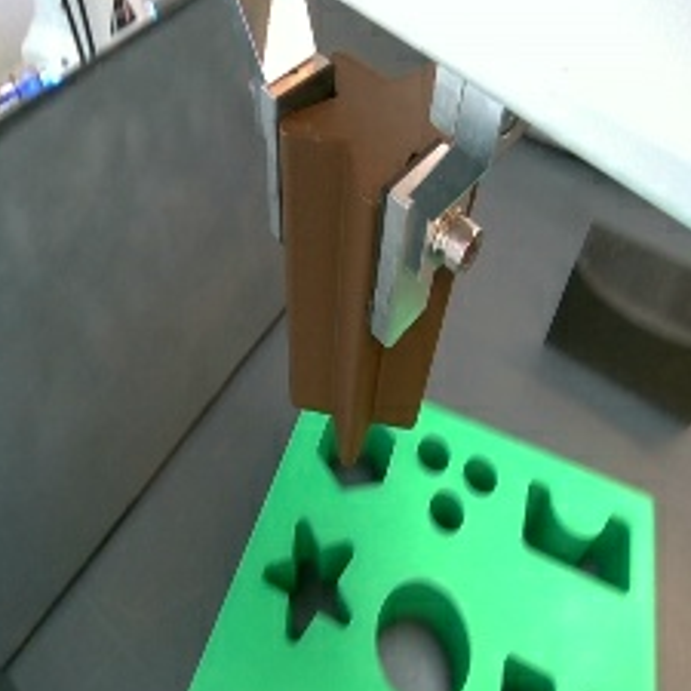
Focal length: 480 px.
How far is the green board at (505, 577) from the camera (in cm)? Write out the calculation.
Actual size: about 24.7 cm
Opposite edges: (234, 577), (652, 577)
Apparent size = 652 - 234 = 418 px
Depth = focal length * actual size / apparent size = 480 * 24.7 / 418 = 28.4 cm
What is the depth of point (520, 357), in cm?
42.6
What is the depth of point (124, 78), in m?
0.379
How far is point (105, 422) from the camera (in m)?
0.358
